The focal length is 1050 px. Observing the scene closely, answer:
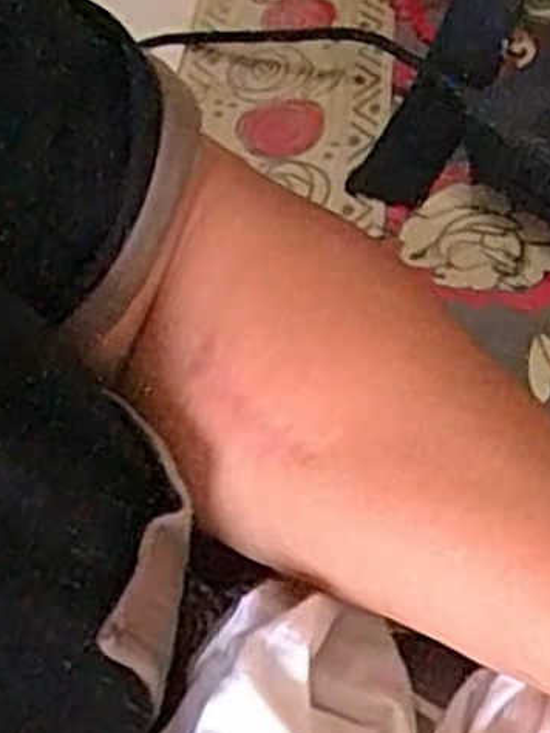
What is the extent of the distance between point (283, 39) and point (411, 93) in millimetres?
69

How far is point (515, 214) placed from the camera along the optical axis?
38.5 centimetres

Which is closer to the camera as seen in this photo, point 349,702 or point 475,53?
point 349,702

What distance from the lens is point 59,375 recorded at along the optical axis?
0.955 ft

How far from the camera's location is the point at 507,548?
23.3cm

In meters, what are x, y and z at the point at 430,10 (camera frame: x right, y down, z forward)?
(0.072, -0.167, 0.473)

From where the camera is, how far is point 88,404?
0.952 feet

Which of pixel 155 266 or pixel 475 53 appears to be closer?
pixel 155 266

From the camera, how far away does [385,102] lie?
439 millimetres

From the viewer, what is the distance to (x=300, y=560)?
0.277m

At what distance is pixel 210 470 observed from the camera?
284 mm

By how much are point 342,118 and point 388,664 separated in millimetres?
235

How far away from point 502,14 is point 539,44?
0.026 metres

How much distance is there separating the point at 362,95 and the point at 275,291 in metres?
0.194

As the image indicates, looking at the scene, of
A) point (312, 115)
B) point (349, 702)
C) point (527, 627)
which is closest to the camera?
point (527, 627)

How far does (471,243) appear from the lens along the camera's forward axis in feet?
1.260

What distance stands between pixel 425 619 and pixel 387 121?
241 mm

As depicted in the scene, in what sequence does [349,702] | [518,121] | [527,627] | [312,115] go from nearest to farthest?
[527,627] → [349,702] → [518,121] → [312,115]

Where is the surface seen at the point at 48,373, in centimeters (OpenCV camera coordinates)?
(-5.9, 0.1, 29.1)

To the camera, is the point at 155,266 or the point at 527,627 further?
the point at 155,266

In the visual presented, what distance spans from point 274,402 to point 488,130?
0.631 ft

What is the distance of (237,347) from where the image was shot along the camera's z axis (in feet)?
0.917

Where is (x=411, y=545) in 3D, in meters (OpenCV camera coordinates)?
(0.032, 0.041, 0.249)
